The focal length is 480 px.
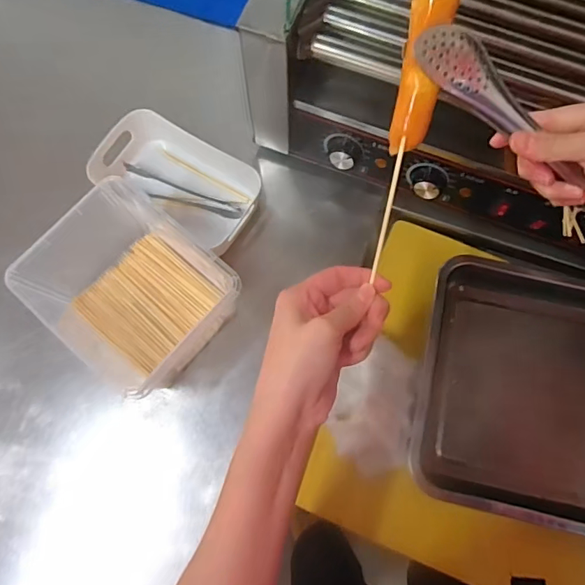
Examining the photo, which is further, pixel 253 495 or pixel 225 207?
pixel 225 207

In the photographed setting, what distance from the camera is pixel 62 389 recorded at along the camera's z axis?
57.9cm

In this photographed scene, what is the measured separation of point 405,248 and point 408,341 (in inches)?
5.04

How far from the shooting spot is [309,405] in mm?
297

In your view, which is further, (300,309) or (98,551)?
(98,551)

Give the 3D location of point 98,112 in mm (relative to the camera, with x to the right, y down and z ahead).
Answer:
(-286, -266, 705)

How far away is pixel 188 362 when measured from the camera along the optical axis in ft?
1.888

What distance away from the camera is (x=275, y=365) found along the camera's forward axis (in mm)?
301

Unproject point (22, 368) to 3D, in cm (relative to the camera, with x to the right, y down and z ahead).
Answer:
(-32.3, 9.0, 58.0)

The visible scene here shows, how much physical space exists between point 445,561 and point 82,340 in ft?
1.593

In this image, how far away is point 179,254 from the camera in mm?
605

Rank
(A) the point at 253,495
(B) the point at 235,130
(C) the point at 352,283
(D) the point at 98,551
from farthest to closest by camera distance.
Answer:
(B) the point at 235,130 > (D) the point at 98,551 > (C) the point at 352,283 > (A) the point at 253,495

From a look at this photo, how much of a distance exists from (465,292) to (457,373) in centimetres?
10.7

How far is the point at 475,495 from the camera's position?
559 millimetres

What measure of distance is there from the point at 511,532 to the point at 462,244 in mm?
351

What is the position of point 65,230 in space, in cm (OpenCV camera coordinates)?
(-24.7, -6.8, 52.4)

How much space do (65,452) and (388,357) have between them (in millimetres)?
395

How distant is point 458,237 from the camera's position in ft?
2.134

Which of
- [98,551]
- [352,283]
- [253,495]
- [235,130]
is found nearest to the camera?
[253,495]

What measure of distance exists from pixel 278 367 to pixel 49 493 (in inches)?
16.23

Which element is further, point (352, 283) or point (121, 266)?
point (121, 266)

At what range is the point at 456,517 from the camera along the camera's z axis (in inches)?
21.69

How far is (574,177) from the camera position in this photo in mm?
322
